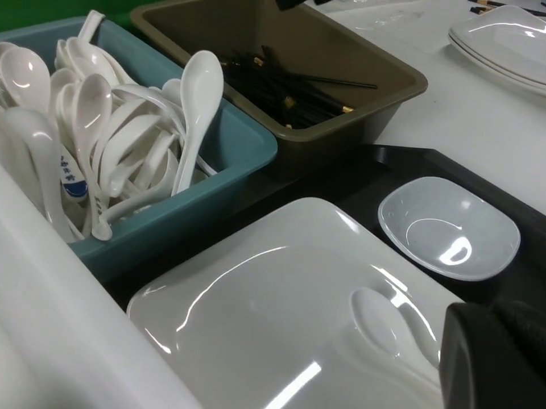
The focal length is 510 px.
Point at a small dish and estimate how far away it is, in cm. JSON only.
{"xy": [453, 233], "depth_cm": 51.7}
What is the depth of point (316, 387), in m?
0.384
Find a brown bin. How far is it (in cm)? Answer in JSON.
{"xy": [187, 26], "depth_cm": 64.6}
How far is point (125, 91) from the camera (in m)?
0.462
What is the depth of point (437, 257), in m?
0.490
